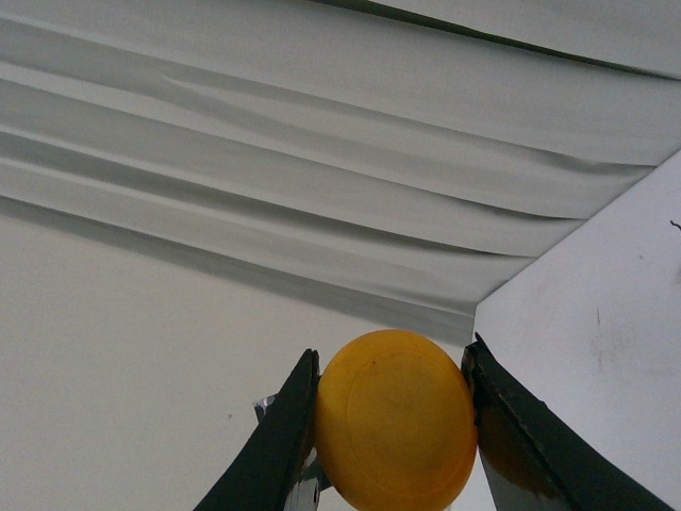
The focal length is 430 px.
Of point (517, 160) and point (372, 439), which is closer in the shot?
point (372, 439)

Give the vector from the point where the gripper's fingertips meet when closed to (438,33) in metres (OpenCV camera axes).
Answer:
(0.069, -0.201, 0.230)

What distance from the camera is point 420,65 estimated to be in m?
0.35

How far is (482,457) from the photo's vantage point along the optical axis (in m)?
0.08

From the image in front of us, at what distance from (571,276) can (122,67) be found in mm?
571

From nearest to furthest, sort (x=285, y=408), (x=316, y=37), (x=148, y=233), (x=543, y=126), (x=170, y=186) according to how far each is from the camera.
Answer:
(x=285, y=408) < (x=316, y=37) < (x=543, y=126) < (x=170, y=186) < (x=148, y=233)

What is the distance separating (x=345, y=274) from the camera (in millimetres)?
809

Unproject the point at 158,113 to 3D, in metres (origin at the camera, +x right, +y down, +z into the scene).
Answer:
(-0.202, -0.163, 0.465)

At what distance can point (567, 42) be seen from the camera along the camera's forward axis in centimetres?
30.9

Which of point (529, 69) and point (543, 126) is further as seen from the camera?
point (543, 126)

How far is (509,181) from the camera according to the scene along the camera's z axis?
48.4cm

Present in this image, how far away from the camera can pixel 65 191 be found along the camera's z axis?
0.67 m

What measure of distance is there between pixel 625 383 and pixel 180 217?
2.104 feet

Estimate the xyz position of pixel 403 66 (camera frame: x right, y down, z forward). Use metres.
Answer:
(0.052, -0.163, 0.353)

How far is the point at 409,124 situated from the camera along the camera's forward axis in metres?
0.42

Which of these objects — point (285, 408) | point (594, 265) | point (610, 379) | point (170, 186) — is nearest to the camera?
point (285, 408)

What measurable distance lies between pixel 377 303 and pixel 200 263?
36.8 cm

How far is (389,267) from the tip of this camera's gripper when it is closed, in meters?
0.66

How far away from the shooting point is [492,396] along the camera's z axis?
80mm

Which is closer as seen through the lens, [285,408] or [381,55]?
[285,408]

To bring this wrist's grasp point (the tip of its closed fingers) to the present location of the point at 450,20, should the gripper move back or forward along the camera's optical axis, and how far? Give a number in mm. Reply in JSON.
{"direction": "forward", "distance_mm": 207}

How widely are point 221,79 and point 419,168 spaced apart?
230 mm

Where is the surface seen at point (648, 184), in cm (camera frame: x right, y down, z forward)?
(32.6, -8.0, 44.5)

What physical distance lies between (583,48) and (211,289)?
718 mm

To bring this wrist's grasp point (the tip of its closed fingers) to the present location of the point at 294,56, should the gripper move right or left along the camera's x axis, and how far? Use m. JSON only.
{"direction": "left", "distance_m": 0.048}

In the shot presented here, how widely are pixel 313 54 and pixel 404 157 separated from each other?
16.0 cm

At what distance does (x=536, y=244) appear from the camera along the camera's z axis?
2.004ft
